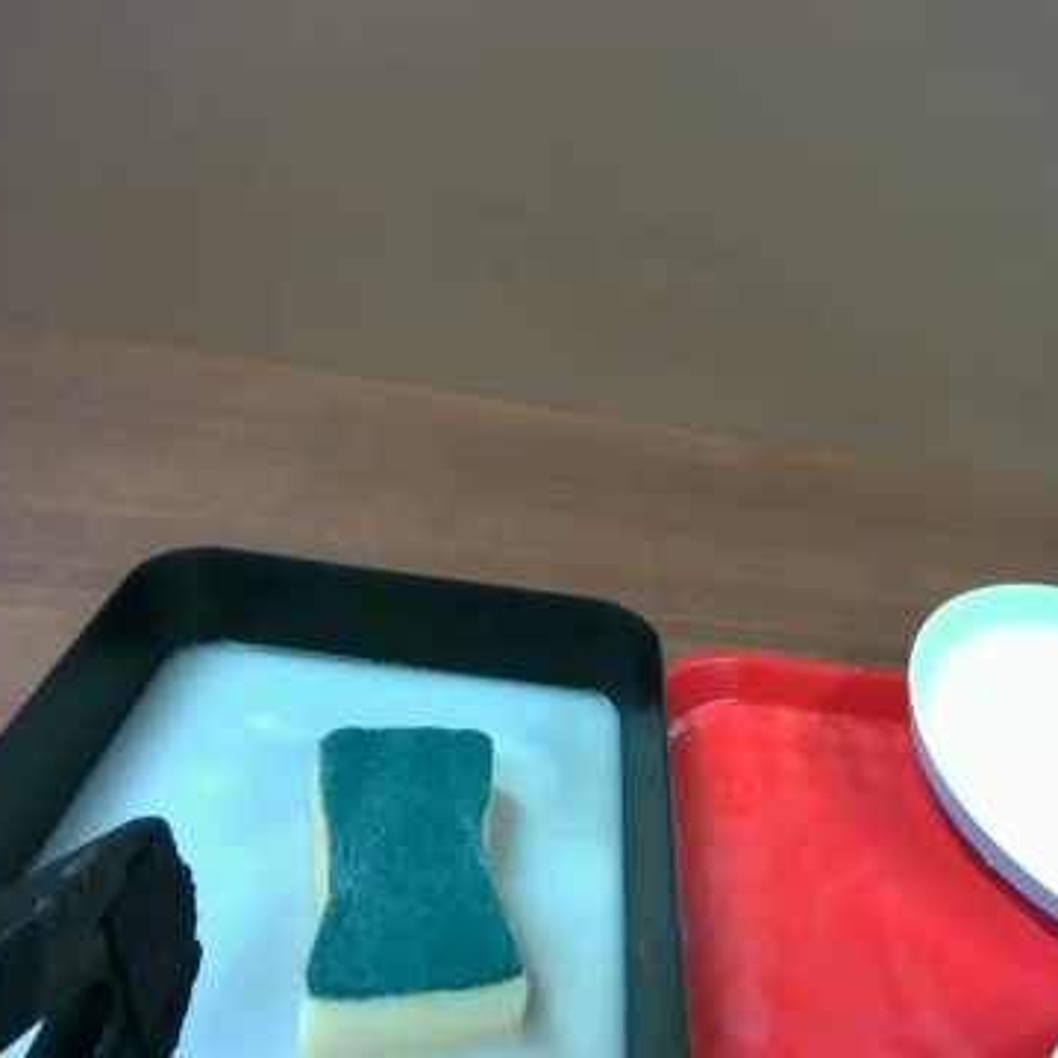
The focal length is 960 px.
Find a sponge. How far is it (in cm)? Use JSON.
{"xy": [415, 988], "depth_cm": 22.8}
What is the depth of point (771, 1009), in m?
0.272
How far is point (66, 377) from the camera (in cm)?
52.3
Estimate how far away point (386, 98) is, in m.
0.523
